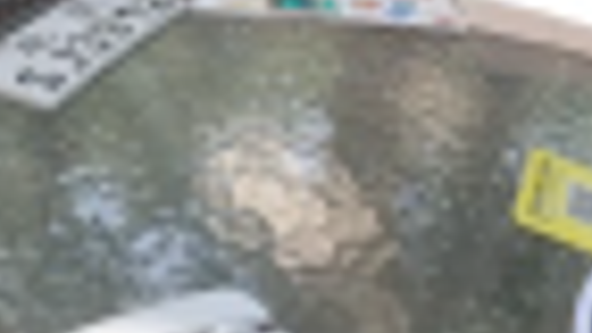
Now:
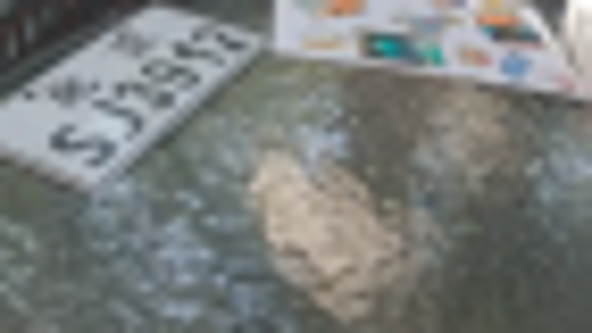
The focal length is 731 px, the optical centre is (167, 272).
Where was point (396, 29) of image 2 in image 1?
out of view
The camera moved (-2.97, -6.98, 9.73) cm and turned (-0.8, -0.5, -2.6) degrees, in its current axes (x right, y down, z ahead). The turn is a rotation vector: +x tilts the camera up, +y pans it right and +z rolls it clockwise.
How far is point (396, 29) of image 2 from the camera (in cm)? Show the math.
Same point in image 1: out of view, so can't triangulate
Depth ≈ 45.4 cm
